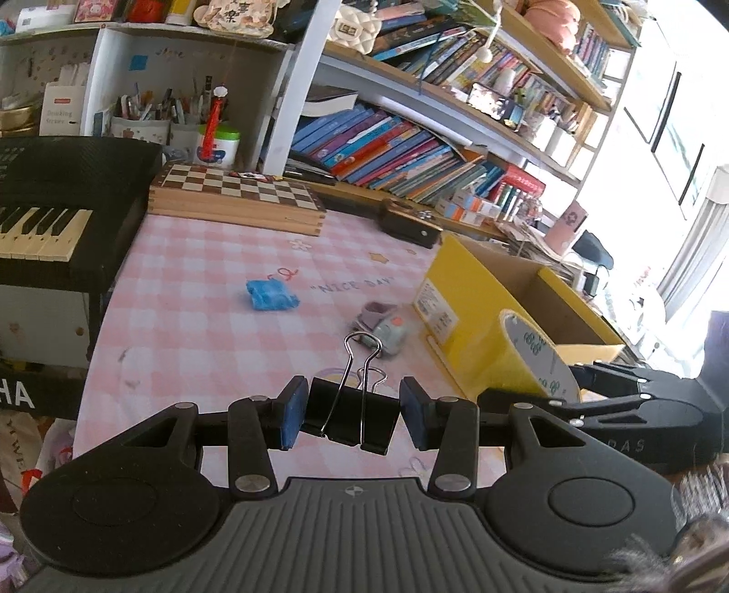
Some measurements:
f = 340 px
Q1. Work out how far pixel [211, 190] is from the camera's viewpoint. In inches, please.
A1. 18.3 in

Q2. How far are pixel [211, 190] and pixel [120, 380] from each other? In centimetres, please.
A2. 33.4 cm

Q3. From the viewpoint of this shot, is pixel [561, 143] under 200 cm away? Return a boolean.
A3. true

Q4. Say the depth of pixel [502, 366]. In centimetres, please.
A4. 17.8 cm

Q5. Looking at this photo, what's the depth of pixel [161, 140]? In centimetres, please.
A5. 61.2 cm

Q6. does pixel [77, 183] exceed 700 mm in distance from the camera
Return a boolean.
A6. false

